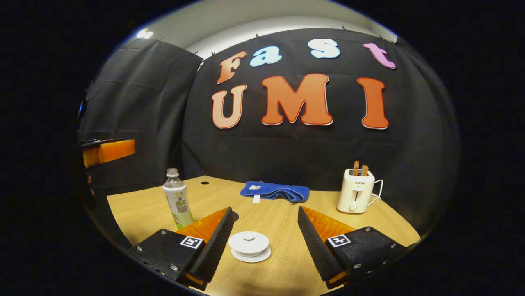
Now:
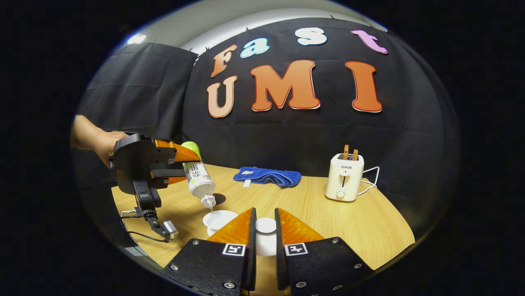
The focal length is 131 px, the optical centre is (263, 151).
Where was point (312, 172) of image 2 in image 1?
[319, 186]
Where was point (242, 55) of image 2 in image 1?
[252, 63]
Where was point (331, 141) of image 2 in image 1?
[340, 156]
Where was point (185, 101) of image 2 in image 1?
[187, 107]
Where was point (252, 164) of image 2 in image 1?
[258, 178]
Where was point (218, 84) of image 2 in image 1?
[225, 92]
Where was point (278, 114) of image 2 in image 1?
[289, 128]
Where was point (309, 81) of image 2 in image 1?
[323, 96]
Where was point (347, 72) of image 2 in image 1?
[358, 88]
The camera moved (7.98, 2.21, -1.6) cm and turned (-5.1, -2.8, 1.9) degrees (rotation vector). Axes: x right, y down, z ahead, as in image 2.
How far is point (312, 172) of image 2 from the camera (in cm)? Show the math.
Match in image 1: (319, 186)
Lens distortion: too large to triangulate
Depth by eye ≈ 61.4 cm
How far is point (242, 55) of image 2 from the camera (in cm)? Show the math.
Match in image 1: (252, 63)
Lens distortion: too large to triangulate
Depth by eye ≈ 68.5 cm
